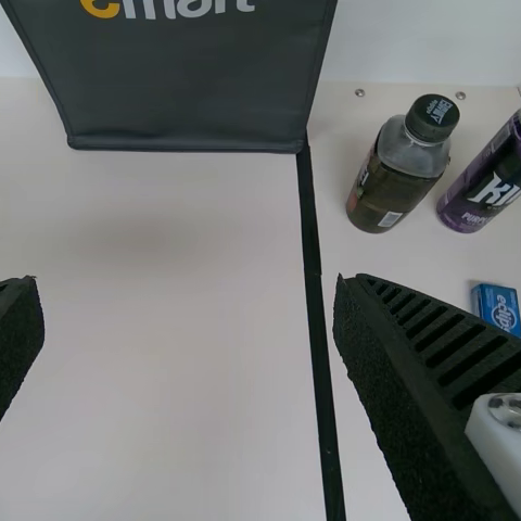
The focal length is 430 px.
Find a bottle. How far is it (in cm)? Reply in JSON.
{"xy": [407, 160], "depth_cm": 38.3}
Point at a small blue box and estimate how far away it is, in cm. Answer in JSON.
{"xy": [494, 303], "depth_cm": 44.0}
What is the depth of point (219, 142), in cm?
53.0
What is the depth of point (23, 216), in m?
0.501
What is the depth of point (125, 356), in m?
0.435
